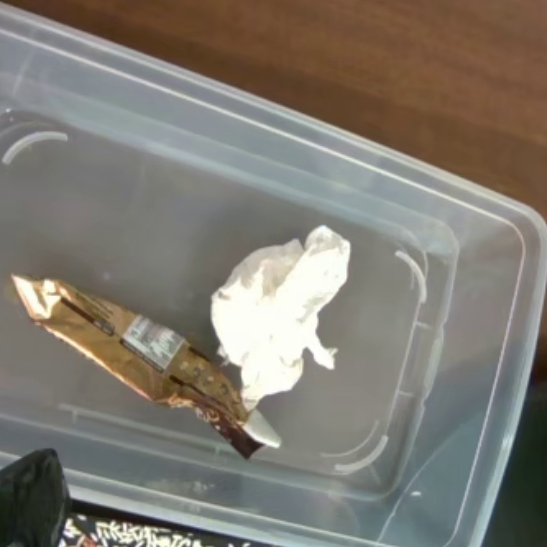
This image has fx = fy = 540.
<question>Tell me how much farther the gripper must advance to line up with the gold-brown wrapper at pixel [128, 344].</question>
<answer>180 millimetres in the pointing direction.</answer>
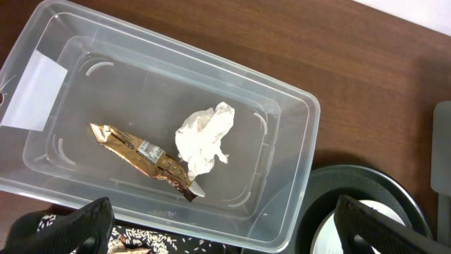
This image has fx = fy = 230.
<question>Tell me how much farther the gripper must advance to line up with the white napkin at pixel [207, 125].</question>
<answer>200 millimetres in the pointing direction.</answer>
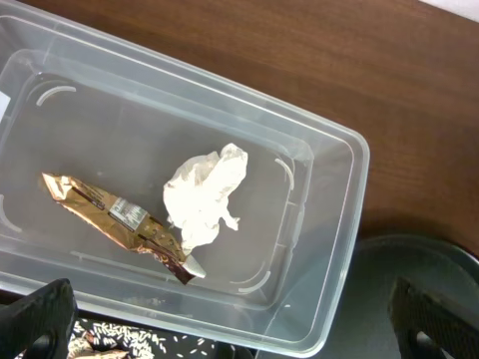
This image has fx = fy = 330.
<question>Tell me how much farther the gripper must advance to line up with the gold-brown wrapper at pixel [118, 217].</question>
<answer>180 millimetres in the pointing direction.</answer>
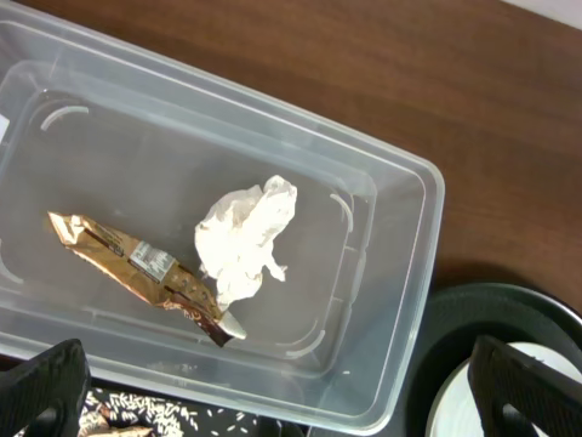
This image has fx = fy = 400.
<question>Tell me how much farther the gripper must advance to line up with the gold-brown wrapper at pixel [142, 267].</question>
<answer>181 millimetres in the pointing direction.</answer>
